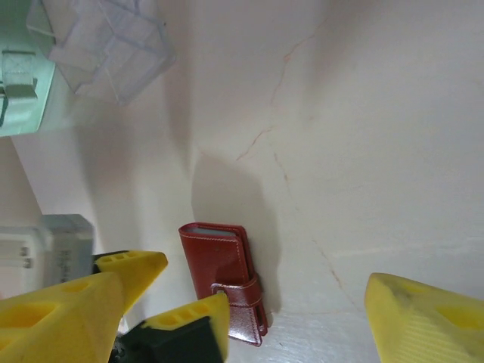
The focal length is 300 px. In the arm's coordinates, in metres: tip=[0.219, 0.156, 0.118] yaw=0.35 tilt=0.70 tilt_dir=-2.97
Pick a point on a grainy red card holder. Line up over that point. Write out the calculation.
Grainy red card holder: at (217, 252)
Going straight down, the gripper lands at: (363, 190)
Gap right in the image ≈ -0.103 m
Gap up in the image ≈ -0.078 m
Image right, in the arm's axes = (cos(yaw), sin(yaw)) = (cos(0.35), sin(0.35)) = (0.939, 0.343)
Image up, in the arm's axes = (-sin(yaw), cos(yaw)) = (-0.343, 0.939)
Move = gap right × image right + gap up × image up = -0.103 × (0.939, 0.343) + (-0.078) × (-0.343, 0.939) = (-0.070, -0.109) m
Goal = tip + move = (0.219, 0.156) + (-0.070, -0.109) = (0.149, 0.047) m
Distance to move = √((-0.070)² + (-0.109)²) = 0.130 m
Lined up before the move (within 0.02 m)? 0.130 ≥ 0.02, so no
